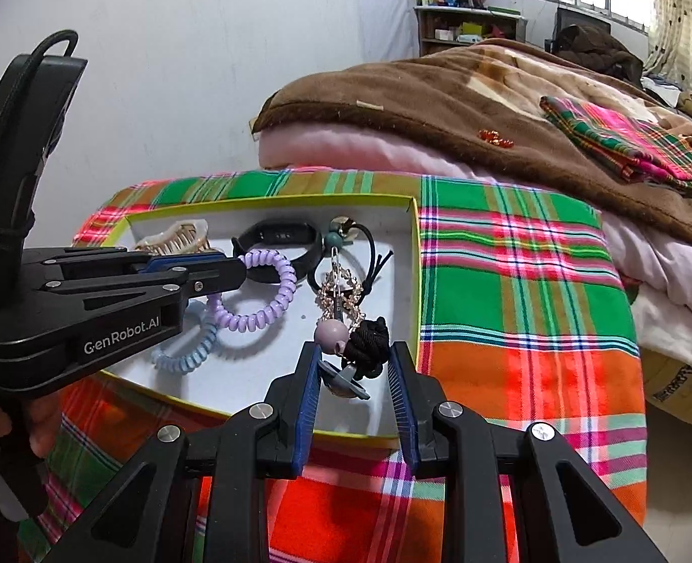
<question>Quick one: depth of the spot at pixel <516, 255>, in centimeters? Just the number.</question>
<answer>19.3</answer>
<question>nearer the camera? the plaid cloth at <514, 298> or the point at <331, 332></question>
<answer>point at <331, 332></answer>
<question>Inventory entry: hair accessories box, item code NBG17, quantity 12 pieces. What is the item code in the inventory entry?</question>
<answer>The item code is NBG17.</answer>
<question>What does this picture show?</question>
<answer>Black grippers reach over a shallow box of hair ties and other small accessories on a colourful cloth, with a bed in the background.</answer>
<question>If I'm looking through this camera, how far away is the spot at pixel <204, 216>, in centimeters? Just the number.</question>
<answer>23.7</answer>
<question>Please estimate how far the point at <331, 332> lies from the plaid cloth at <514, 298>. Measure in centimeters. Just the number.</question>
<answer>11.9</answer>
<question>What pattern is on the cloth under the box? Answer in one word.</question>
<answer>Plaid</answer>
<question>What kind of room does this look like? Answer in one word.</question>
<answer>Bedroom</answer>
